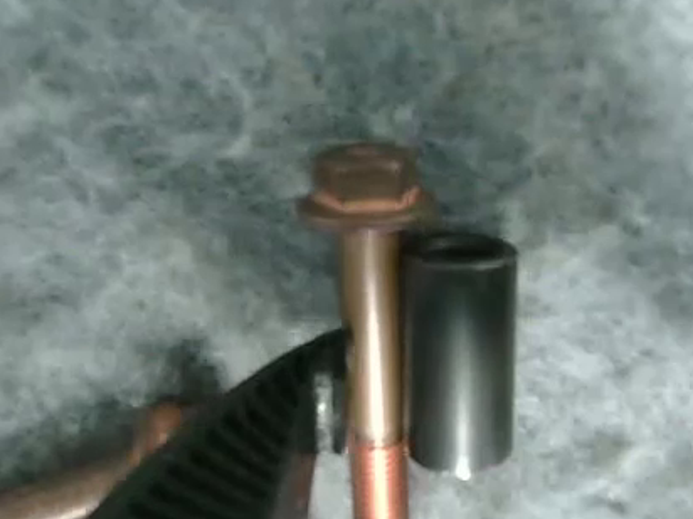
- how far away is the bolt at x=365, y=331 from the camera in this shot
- Approximately 0.112m
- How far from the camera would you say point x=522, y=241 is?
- Approximately 0.124m
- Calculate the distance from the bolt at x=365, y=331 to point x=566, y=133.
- Approximately 0.045m
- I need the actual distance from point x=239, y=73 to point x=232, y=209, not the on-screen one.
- Approximately 0.022m
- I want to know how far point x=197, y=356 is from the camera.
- Approximately 0.132m
